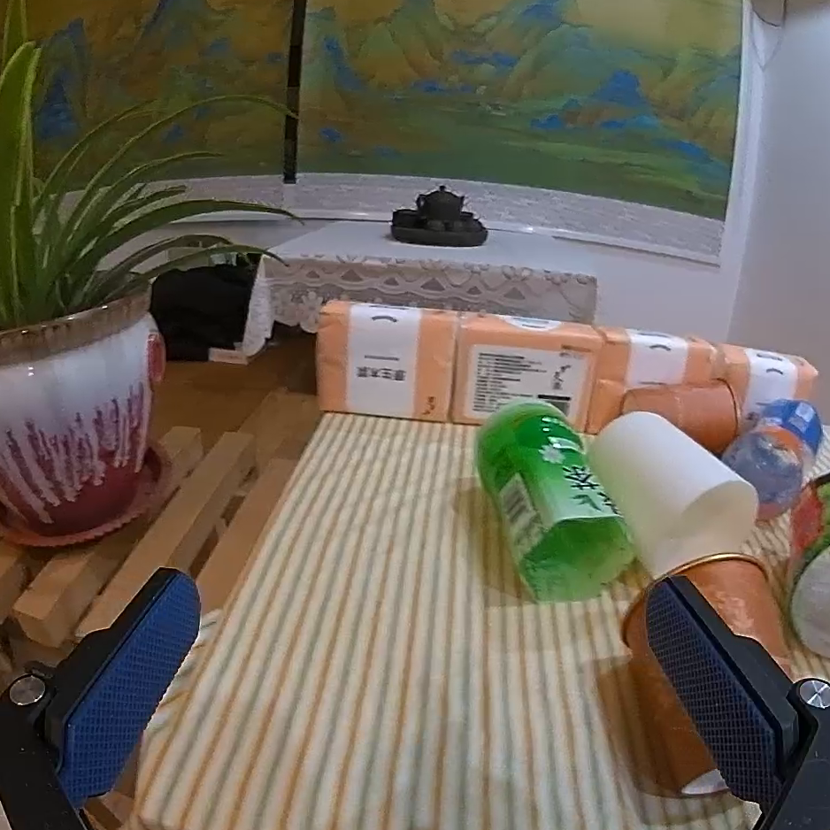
For the potted plant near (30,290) versus the green bottle in the camera frame, the vertical direction is up.
The horizontal direction the green bottle must move in the image to reach the potted plant is left.
